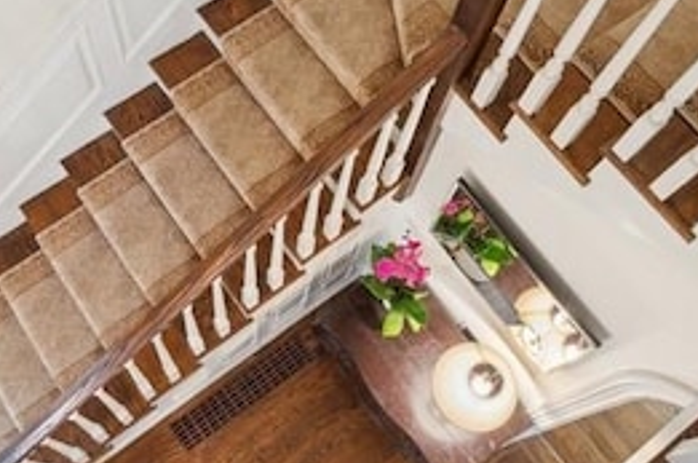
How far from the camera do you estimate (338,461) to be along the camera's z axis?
4521 mm

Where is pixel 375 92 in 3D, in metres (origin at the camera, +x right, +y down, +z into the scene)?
(0.08, -0.44, 3.11)

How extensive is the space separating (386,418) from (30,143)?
6.82 ft

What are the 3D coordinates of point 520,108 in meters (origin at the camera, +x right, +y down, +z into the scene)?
(0.43, -0.31, 2.54)

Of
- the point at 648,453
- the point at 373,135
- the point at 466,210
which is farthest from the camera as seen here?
the point at 466,210

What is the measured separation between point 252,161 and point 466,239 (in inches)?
34.1

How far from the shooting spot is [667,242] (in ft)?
8.34

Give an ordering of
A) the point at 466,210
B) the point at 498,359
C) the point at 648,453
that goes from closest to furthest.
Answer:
1. the point at 648,453
2. the point at 466,210
3. the point at 498,359

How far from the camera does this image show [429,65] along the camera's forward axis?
2.63 m

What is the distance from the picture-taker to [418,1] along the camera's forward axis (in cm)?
317

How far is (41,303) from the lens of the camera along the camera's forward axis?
11.8 ft

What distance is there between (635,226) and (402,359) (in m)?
2.05

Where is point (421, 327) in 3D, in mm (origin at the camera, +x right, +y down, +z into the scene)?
(306, 412, 4486)

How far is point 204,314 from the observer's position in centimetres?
360

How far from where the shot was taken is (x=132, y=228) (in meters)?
3.48

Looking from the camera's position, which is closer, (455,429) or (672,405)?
(672,405)

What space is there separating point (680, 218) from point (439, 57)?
711 millimetres

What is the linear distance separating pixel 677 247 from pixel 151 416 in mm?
2417

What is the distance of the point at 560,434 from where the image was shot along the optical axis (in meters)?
4.39

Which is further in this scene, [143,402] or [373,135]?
[143,402]

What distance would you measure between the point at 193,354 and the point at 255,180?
28.7 inches

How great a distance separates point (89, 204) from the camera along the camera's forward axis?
11.5ft

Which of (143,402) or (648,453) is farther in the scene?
(143,402)
